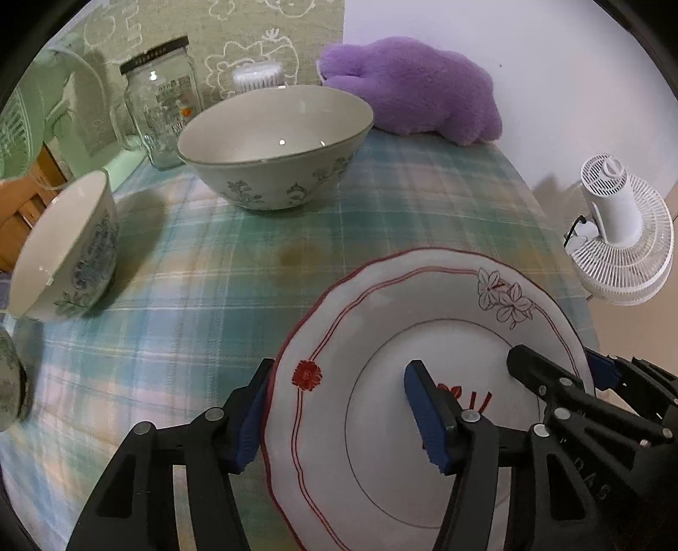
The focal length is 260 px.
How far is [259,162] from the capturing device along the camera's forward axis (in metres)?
0.10

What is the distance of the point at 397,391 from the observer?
0.387ft

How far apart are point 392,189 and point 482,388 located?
159mm

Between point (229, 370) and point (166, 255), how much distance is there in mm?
101

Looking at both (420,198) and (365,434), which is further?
(420,198)

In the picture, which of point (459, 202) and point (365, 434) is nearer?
point (365, 434)

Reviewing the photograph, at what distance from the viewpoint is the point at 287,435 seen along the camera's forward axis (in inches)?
3.43

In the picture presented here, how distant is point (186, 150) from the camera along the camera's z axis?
0.373 ft

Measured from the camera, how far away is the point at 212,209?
0.18m

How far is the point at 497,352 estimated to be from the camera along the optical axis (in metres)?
0.13

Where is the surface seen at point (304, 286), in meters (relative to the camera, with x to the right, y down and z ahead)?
(-0.021, -0.005, 0.150)

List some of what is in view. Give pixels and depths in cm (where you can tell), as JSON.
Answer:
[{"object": "smaller bowl", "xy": [63, 250]}, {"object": "purple plush toy", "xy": [415, 98], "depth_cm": 20.0}, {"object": "white fan", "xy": [623, 246]}, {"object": "large floral bowl", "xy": [276, 140], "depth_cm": 17.2}, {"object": "glass jar", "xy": [161, 98]}, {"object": "green fan", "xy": [21, 126]}]

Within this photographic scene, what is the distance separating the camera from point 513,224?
0.19 metres

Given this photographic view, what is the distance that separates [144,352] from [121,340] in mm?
26

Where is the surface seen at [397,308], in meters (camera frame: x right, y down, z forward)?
(0.027, 0.006, 0.123)

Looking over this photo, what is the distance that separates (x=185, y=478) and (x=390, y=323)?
13.9 cm

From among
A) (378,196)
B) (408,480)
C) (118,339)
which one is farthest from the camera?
(378,196)

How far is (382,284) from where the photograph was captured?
120 mm
